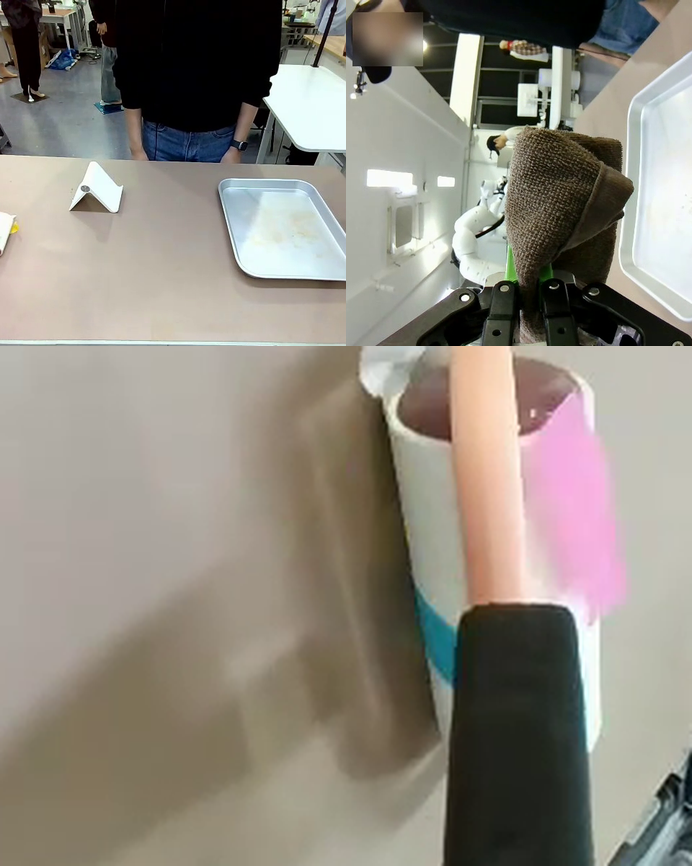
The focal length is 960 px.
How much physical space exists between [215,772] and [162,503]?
0.06 meters

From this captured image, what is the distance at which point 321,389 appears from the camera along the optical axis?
7.83 inches

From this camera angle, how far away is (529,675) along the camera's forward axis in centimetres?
13.6

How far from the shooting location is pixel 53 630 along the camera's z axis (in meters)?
0.16

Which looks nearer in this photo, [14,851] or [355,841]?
[14,851]

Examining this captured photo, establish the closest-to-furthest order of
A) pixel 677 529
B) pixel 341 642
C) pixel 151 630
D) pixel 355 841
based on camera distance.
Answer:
pixel 151 630
pixel 341 642
pixel 355 841
pixel 677 529

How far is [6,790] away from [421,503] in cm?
10.1

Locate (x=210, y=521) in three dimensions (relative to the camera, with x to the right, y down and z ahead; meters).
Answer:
(-0.026, -0.016, 0.183)

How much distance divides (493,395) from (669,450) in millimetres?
246

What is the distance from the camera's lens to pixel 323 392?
0.20m

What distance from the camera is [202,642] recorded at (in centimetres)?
18.8

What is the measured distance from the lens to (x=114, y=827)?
17.9cm

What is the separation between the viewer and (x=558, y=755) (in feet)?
0.41

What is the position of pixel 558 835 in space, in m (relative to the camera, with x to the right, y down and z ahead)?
(0.026, 0.028, 0.114)

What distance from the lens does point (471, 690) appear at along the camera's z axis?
0.14 meters

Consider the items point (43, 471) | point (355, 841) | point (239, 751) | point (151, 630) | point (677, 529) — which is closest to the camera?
point (43, 471)

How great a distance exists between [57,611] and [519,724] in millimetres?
80

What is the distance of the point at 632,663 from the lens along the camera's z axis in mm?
403

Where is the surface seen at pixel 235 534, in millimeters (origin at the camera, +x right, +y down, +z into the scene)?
(-22, -14, 190)

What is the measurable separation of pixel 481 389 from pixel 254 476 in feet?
0.17

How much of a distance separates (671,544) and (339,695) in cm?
23.6

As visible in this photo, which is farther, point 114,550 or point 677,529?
point 677,529

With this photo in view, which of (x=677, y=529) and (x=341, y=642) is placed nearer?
(x=341, y=642)
